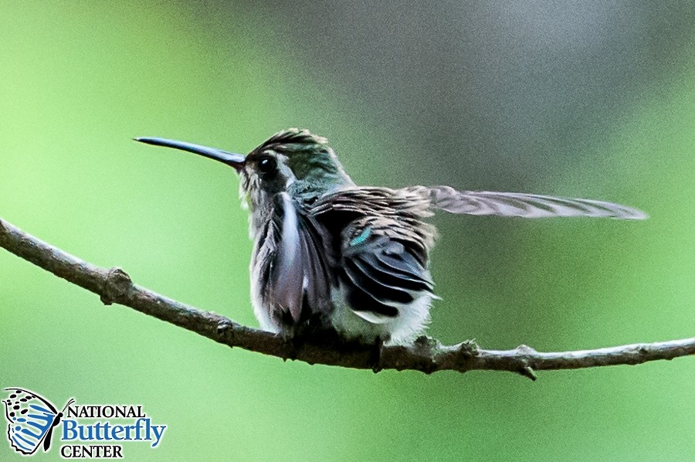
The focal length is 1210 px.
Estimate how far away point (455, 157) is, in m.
0.273
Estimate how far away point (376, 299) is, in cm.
20.0
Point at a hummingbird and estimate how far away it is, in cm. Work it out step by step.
Pixel: (351, 236)
Edge pixels: (135, 140), (645, 217)
Span in the image = √((645 − 135)² + (217 − 140)²) = 516 px
Physical span ≈ 9.0 cm
Depth = focal length × physical span / span in the image = 1210 × 9.0 / 516 = 21.1 cm
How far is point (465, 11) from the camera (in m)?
0.285
